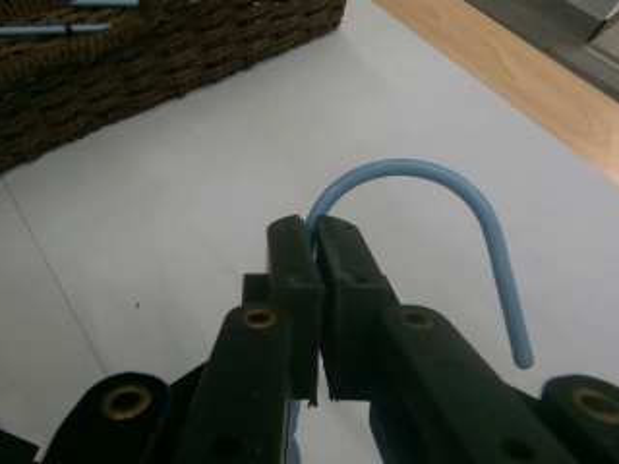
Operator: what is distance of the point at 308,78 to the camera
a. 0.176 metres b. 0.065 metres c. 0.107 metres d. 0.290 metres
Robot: d
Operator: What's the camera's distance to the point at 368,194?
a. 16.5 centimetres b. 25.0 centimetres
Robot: b
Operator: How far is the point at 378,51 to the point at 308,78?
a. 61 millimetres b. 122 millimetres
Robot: a
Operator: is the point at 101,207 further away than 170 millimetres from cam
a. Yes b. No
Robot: a
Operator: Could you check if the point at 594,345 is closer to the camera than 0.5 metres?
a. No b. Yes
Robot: b
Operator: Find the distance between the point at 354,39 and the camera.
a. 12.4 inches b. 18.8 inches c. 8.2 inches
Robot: a
